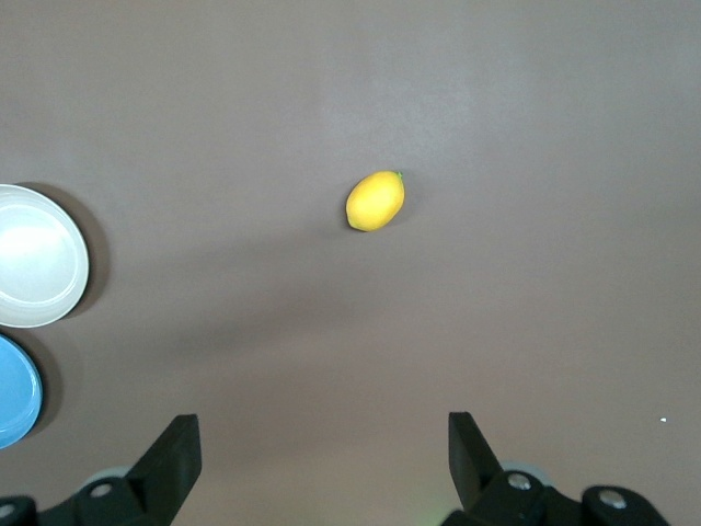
Prompt: Estimate the straight-line distance from the gripper tips to the lemon at column 376, row 199. In millimetres, please. Reply in plain English.
Response: The distance separating the lemon at column 376, row 199 from the fingertips is 394 mm.

